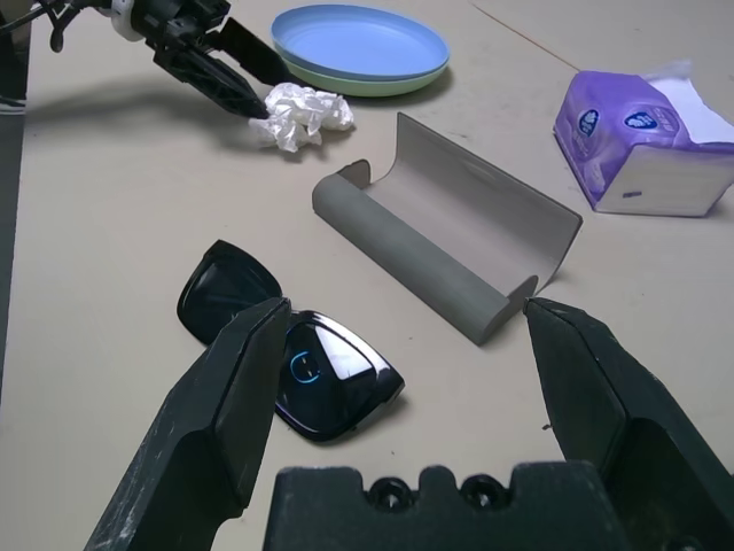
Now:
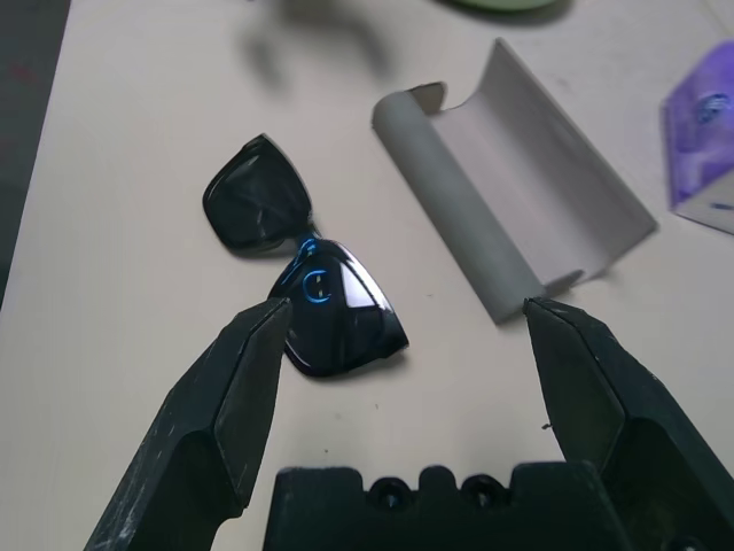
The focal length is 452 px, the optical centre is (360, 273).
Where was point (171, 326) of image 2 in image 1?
hidden
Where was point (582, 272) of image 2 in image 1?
[536, 278]
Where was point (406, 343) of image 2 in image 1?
[402, 382]
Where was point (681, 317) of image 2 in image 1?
[637, 294]
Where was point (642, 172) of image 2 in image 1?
[557, 187]
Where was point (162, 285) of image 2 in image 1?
[155, 398]
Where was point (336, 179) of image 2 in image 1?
[295, 262]
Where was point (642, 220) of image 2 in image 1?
[570, 218]
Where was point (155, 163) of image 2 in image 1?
[124, 291]
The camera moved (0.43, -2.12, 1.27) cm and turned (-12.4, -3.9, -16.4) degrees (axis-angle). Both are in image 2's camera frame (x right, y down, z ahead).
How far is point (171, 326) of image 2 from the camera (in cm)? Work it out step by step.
Match in image 1: hidden, so can't triangulate
Estimated depth ~ 20.5 cm
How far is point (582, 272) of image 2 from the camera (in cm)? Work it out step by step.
Match in image 1: (536, 278)
Lens distortion: small
With the camera's turn undone = (536, 278) rotated by (12.4, 3.9, 16.4) degrees = (579, 236)
Parallax in y = 236 - 272 = -36 px
Pixels from centre = 236 - 273 = -37 px
Depth = (focal length * move down - pixels from centre * move ahead) / parallax = (452 * (-2.12) - (-37) * 1.27) / (-36) = (-958.24 - (-46.99)) / (-36) = -911.25 / (-36) = 25.3 cm
